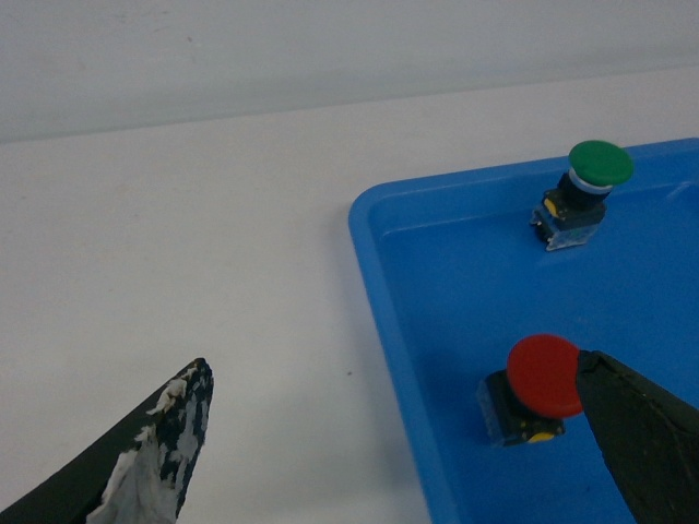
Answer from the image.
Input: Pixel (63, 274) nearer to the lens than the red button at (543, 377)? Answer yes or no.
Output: no
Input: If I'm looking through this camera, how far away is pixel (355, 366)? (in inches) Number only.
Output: 10.5
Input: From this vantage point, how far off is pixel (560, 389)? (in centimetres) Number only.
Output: 18.8
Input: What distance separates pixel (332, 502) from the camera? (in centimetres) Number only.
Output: 22.6
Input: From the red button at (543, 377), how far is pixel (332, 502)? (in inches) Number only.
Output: 4.9
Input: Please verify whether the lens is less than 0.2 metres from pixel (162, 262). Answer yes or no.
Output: no
